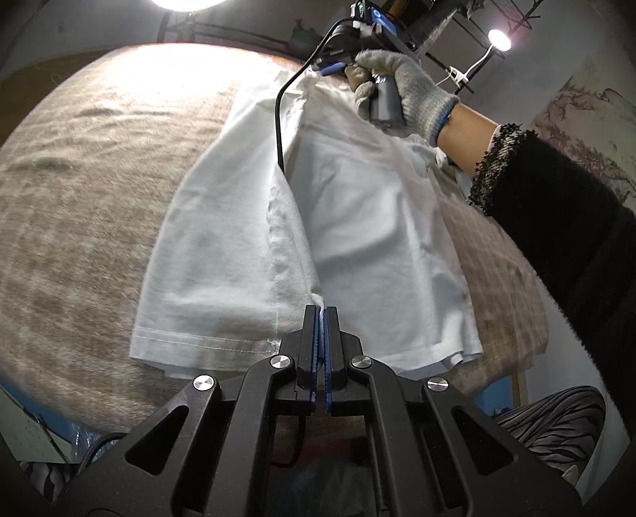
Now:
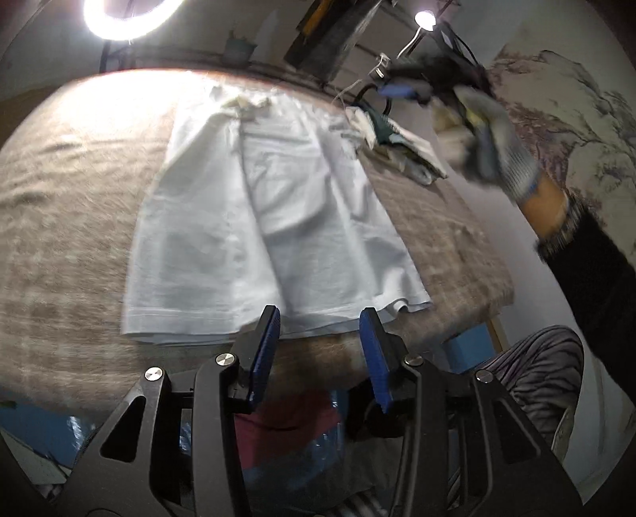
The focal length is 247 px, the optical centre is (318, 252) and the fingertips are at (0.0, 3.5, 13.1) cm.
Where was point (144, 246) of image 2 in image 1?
[162, 249]
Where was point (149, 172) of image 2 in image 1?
[196, 155]
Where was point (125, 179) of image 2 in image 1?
[166, 159]
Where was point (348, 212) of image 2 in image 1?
[417, 239]
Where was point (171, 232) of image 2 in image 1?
[200, 234]
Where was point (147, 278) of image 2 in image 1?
[158, 291]
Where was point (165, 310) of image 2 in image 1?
[176, 335]
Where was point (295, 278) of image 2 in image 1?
[353, 315]
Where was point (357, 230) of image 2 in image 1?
[425, 263]
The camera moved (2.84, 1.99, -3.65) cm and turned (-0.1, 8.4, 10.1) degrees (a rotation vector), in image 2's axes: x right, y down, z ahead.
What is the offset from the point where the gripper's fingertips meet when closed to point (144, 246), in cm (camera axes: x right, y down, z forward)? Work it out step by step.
Same point in image 1: (162, 249)
Lens distortion: too large to triangulate
Depth by eye ≈ 15.8 cm
Right of the camera ≈ -13.6 cm
Down from the camera ≈ -0.4 cm
From the fingertips = (right, down, depth) - fingertips = (-13.6, -0.4, 15.8) - (0.0, 3.5, 13.1) = (-13.6, -3.9, 2.7) cm
Would the fingertips close on that exact spot? no
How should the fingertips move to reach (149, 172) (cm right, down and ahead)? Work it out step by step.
Same point in image 1: (196, 155)
Lens distortion: too large to triangulate
Depth by eye ≈ 20.5 cm
Right of the camera ≈ -17.9 cm
Down from the camera ≈ -8.4 cm
From the fingertips = (right, down, depth) - fingertips = (-17.9, -8.4, 20.5) - (0.0, 3.5, 13.1) = (-17.9, -11.9, 7.4) cm
Would the fingertips close on that exact spot? no
